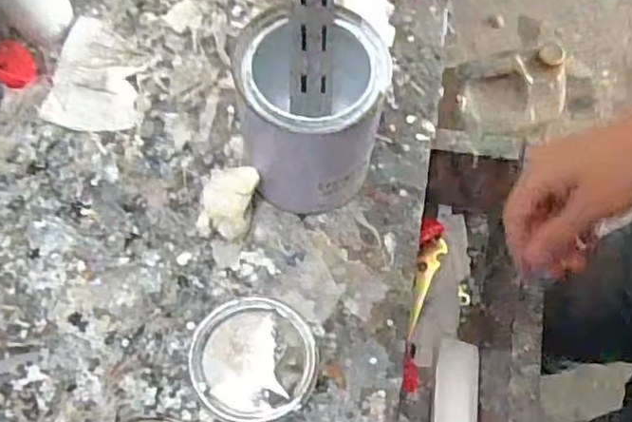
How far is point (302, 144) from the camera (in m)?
0.44
